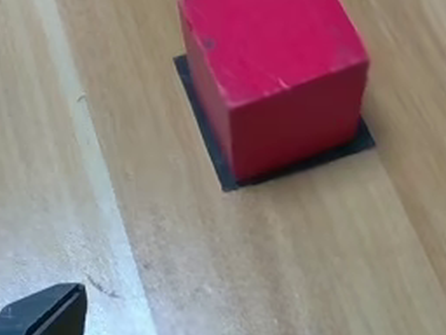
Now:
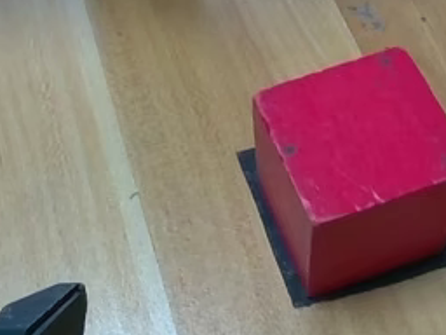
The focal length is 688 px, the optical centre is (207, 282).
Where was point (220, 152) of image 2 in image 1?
[158, 58]
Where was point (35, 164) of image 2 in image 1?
out of view
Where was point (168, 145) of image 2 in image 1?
[111, 53]
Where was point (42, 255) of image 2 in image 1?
[0, 154]
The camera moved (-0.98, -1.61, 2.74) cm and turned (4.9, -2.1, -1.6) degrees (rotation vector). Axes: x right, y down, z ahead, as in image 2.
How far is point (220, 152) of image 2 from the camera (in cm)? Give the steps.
Match in image 1: (158, 58)
Lens distortion: small
Corrected for the turn = (158, 58) rotated by (-4.9, 2.1, 1.6) degrees = (189, 121)
Disparity in x = 189 - 220 = -31 px
Pixels from centre = 189 - 207 = -18 px
Depth = (focal length · move right - pixels from centre · move ahead) / disparity = (688 · (-0.98) - (-18) · 2.74) / (-31) = (-674.24 - (-49.32)) / (-31) = -624.92 / (-31) = 20.2 cm
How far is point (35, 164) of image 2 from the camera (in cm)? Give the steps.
Match in image 1: out of view, so can't triangulate
Depth by eye ≈ 21.1 cm
